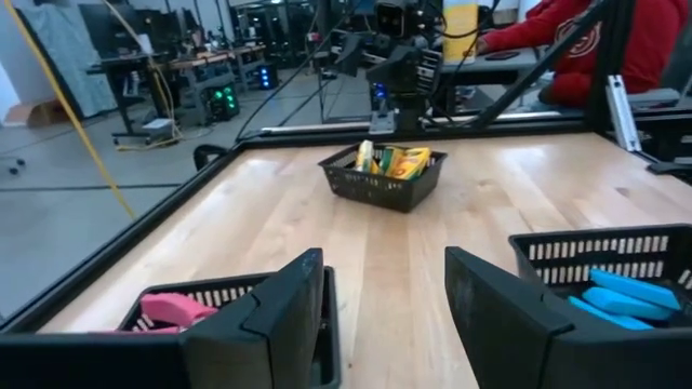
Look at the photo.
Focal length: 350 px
For the TCP to reach the red-tool tray at (173, 308), what translation is needed in the TCP frame?
A) right: 142 millimetres, down: 112 millimetres, forward: 121 millimetres
B) left: 142 millimetres, down: 112 millimetres, forward: 121 millimetres
C) left: 142 millimetres, up: 112 millimetres, forward: 121 millimetres
D) right: 142 millimetres, up: 112 millimetres, forward: 121 millimetres
B
